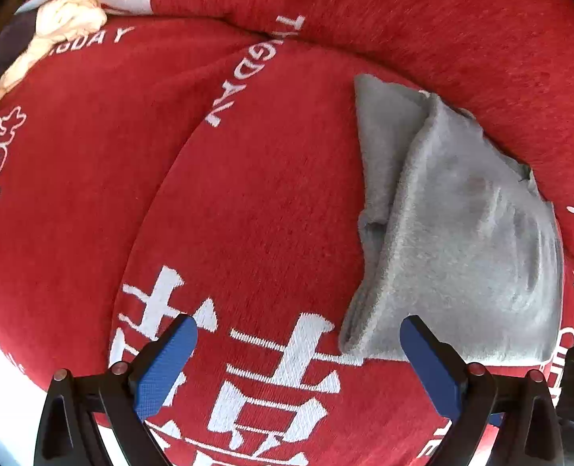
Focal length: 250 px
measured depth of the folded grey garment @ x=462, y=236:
0.189 m
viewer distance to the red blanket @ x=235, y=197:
0.182 m
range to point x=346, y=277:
0.171 m
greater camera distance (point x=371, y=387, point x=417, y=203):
point x=417, y=203
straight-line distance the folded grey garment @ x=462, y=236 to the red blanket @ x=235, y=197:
0.204 m
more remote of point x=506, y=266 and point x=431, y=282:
point x=506, y=266
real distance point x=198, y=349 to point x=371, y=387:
0.132 m
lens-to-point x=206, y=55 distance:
0.210 m
